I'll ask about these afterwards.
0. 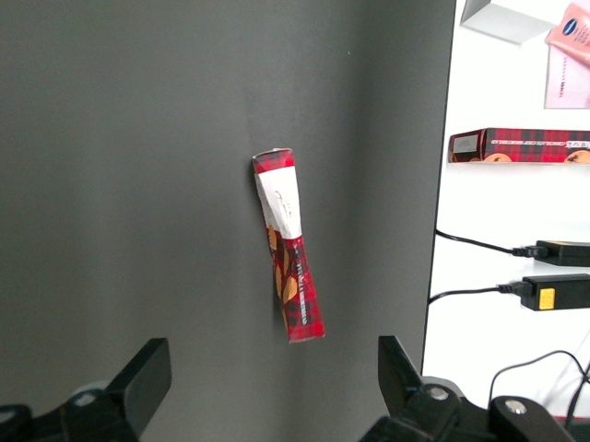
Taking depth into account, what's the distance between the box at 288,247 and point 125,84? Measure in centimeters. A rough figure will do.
The actual distance between the box at 288,247 and point 125,84 is close to 29 cm.
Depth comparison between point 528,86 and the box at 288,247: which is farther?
Of point 528,86 and the box at 288,247, the camera is farther from point 528,86.
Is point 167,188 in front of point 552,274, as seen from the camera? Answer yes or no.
yes
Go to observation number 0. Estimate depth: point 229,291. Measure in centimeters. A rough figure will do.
Relative to the camera, point 229,291 sits at a depth of 49 cm.
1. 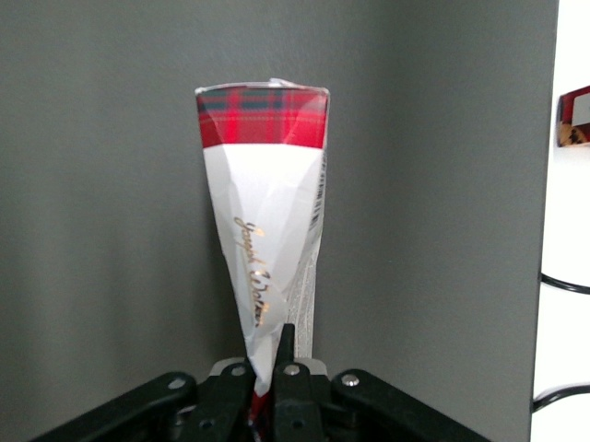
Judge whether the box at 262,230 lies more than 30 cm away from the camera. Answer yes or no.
no
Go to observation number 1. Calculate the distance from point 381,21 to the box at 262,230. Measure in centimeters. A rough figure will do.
Point 381,21 and the box at 262,230 sit about 19 cm from each other.
